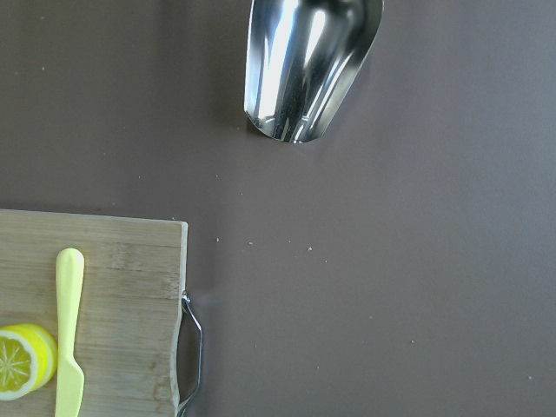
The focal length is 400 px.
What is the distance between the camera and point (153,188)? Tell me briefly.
Approximately 0.35 metres.
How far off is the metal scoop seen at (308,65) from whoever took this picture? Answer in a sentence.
Its depth is about 0.32 metres.
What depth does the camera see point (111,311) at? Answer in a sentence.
I'd say 0.34 metres.
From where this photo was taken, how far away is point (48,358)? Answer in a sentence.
That's 0.33 metres.
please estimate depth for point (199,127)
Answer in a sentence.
The camera is 0.35 metres from point (199,127).
